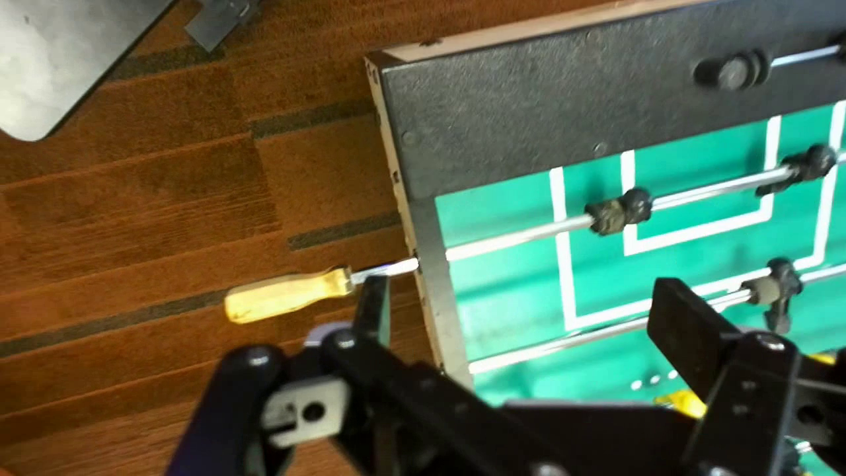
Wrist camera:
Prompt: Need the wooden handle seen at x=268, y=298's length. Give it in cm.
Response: 12.2 cm.

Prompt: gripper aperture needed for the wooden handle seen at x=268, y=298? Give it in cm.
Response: 3.5 cm.

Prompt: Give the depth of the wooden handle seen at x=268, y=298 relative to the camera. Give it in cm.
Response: 46.7 cm.

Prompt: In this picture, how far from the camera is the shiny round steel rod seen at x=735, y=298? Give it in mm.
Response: 673 mm.

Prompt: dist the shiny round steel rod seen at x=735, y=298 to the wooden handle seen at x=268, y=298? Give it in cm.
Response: 61.7 cm.

